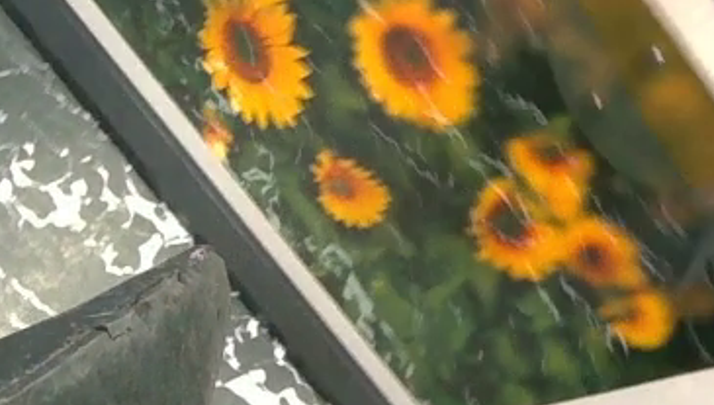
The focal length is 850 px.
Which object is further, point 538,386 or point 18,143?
point 18,143

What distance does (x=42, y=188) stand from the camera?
0.45 metres

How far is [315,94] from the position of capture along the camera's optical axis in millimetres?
353

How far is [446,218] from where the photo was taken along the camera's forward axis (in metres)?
0.34

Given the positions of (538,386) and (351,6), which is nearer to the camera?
(351,6)

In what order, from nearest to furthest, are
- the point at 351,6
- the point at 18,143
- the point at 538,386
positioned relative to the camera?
1. the point at 351,6
2. the point at 538,386
3. the point at 18,143

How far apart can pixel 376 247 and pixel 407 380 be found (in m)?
0.09

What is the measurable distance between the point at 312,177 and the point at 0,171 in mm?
163

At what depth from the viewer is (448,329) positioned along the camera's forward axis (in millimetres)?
384

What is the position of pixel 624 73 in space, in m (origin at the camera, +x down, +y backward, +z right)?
(-0.038, -0.239, 0.079)

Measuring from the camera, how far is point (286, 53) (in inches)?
13.82

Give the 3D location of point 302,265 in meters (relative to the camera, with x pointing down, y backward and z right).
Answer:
(0.032, -0.445, -0.026)

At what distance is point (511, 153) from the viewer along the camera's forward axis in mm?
292

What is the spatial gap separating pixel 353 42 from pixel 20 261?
0.22 m

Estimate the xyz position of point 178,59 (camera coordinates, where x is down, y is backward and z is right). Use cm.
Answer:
(-6.8, -41.1, -8.2)

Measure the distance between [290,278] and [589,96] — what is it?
0.804 feet

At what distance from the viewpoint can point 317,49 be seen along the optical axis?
0.34 m

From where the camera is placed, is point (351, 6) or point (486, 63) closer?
point (486, 63)

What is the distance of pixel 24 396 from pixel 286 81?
0.28 metres

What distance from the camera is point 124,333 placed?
0.11 metres

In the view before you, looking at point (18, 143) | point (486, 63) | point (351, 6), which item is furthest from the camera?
point (18, 143)

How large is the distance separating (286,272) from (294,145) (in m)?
0.10

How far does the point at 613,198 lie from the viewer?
0.889 ft
